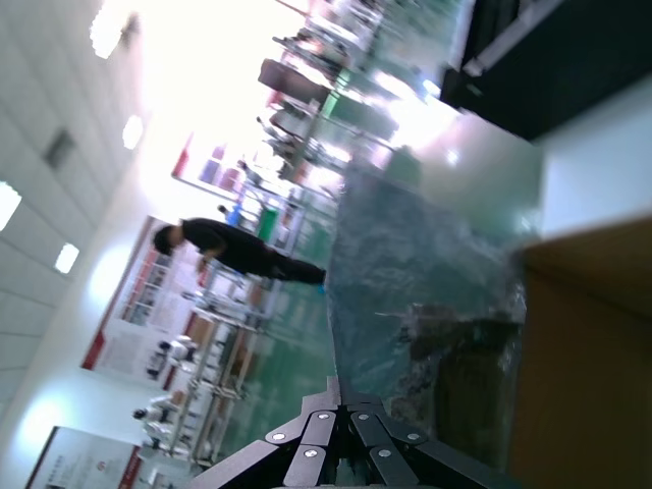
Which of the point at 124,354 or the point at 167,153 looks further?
the point at 167,153

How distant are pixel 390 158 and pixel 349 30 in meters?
3.847

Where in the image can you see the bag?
(417, 264)

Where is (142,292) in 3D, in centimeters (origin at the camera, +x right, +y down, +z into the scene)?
(-307.3, 85.0, 675.0)

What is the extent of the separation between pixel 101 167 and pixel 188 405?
13.438ft

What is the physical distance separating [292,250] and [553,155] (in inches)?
245.79

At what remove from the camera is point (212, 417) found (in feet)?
19.737

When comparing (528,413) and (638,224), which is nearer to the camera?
(638,224)

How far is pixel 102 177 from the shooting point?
22.090ft

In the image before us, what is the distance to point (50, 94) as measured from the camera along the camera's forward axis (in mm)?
4623

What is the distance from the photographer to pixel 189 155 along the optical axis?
25.351ft

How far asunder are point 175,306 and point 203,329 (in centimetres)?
87.0

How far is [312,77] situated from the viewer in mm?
7347

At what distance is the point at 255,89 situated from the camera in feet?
25.674

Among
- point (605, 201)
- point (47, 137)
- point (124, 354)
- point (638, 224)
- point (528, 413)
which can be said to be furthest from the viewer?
point (124, 354)

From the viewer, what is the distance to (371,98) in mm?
5323

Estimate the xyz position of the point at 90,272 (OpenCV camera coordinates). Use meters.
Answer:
(-4.052, 0.517, 6.894)

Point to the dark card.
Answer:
(464, 350)

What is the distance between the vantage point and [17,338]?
583.1cm
